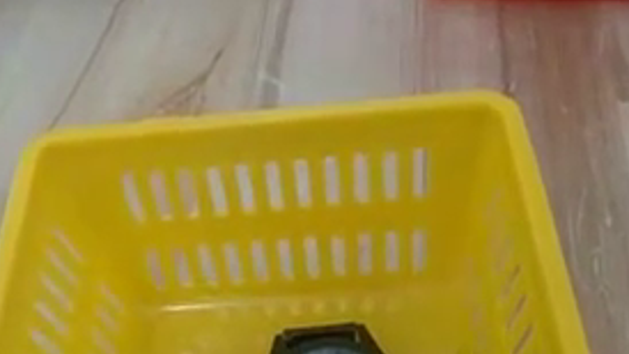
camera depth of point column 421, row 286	20.1 cm
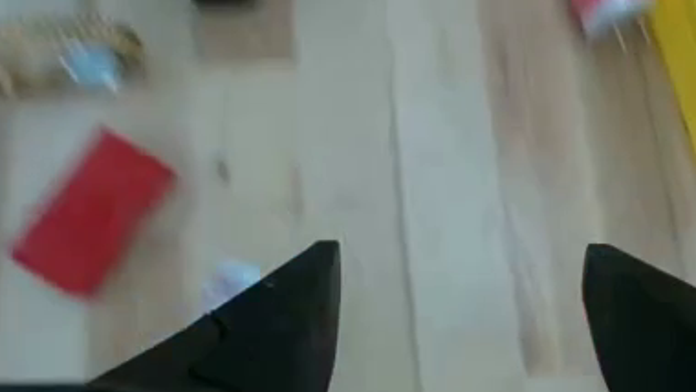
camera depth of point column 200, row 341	7.1 cm
